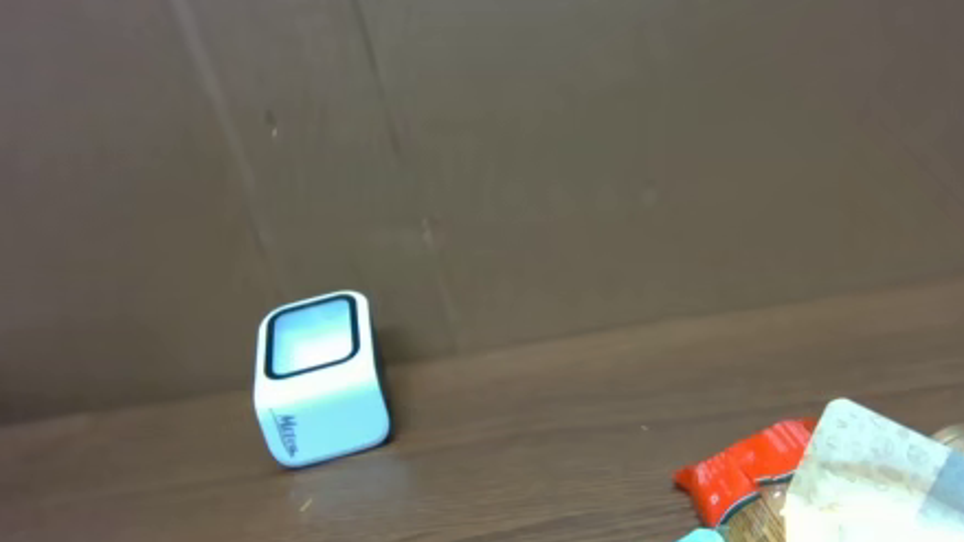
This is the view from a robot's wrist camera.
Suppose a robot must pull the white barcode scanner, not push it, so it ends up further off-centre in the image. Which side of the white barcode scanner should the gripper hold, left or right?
left
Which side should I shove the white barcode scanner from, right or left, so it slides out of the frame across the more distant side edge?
left
